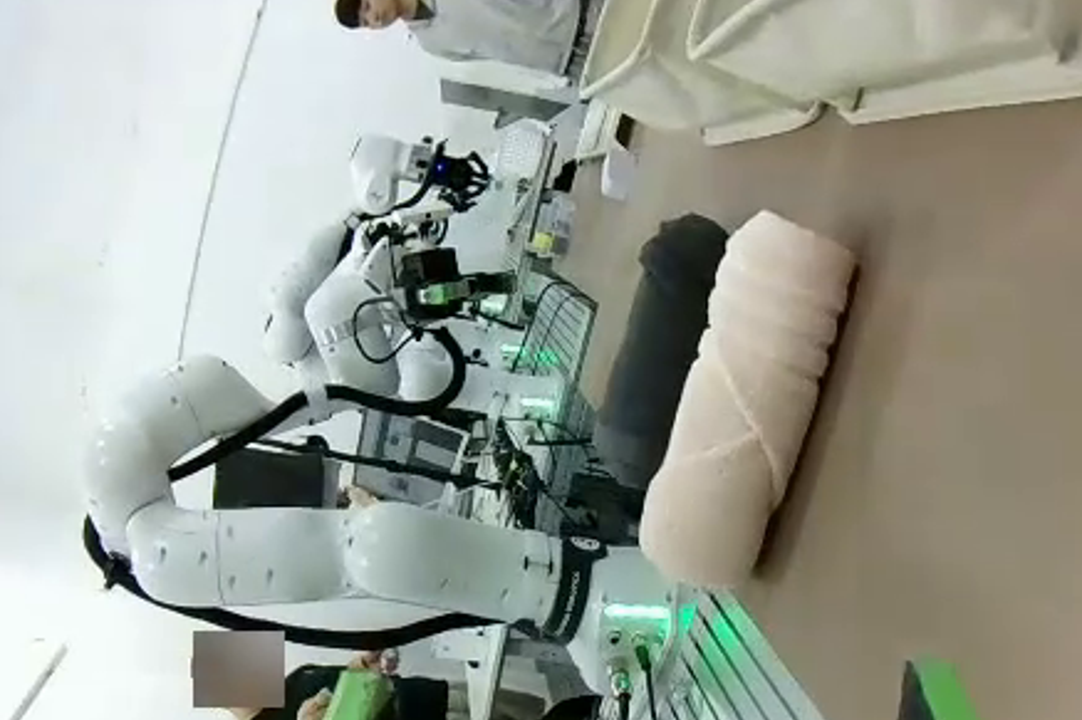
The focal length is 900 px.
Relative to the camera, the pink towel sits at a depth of 19.6 in.
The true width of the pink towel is 3.1 in.
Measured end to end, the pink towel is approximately 8.5 in.
